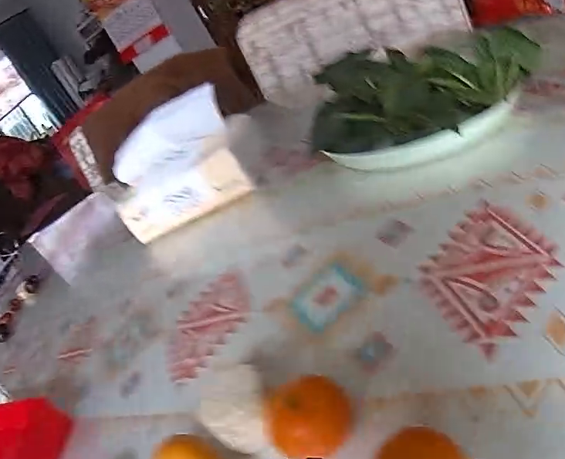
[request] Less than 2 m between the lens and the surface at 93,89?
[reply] no
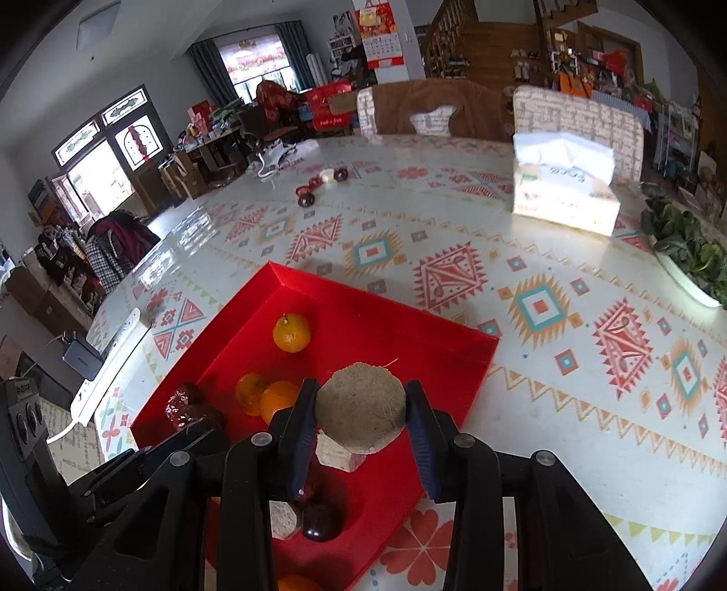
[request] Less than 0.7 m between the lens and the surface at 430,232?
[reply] yes
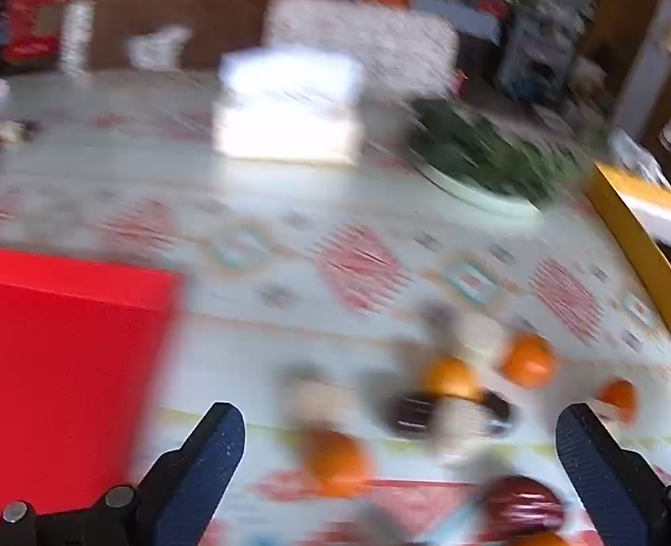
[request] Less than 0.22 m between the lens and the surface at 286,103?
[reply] no
